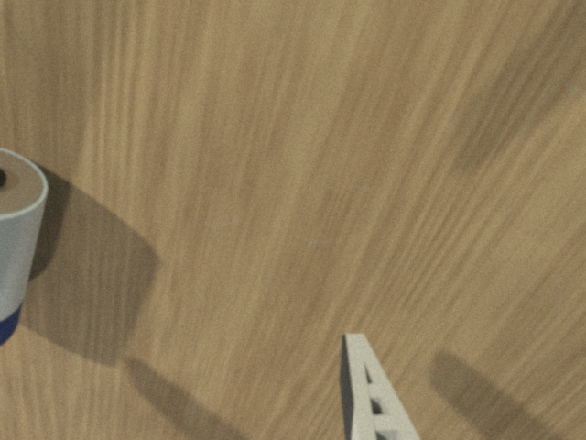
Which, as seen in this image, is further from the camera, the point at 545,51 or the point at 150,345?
the point at 150,345

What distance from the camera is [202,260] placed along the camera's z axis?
5.32 inches

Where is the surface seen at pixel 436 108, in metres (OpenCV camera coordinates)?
(0.033, -0.025, 0.108)

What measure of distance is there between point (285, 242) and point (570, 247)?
0.261 feet

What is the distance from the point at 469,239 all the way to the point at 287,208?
0.167 ft

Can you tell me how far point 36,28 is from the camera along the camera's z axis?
0.098 meters

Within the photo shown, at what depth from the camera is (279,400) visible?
176mm

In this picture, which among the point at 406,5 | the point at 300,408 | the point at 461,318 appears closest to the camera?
the point at 406,5

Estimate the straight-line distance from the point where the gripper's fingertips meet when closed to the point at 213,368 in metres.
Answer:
0.056

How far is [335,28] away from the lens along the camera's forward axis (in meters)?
0.098

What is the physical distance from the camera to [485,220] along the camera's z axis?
0.417ft

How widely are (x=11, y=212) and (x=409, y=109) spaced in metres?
0.089

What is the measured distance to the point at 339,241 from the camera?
131 millimetres

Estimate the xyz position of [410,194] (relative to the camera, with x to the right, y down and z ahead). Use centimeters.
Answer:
(3.0, -0.6, 12.2)

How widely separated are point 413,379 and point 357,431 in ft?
0.286

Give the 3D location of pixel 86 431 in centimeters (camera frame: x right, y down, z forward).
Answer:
(-8.2, 8.3, 18.8)

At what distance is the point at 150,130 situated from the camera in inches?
4.38

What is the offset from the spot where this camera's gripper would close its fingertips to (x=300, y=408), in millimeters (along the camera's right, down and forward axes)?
(39, 37, 67)

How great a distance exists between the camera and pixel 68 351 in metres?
0.159

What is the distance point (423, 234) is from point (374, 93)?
43mm

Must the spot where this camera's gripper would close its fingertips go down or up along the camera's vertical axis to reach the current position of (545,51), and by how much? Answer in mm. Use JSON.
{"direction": "up", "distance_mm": 69}

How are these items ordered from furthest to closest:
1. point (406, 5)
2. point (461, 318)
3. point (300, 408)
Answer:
1. point (300, 408)
2. point (461, 318)
3. point (406, 5)

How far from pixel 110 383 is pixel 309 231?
0.098 meters

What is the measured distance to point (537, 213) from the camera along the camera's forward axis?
12.6 centimetres

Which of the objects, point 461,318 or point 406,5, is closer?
point 406,5
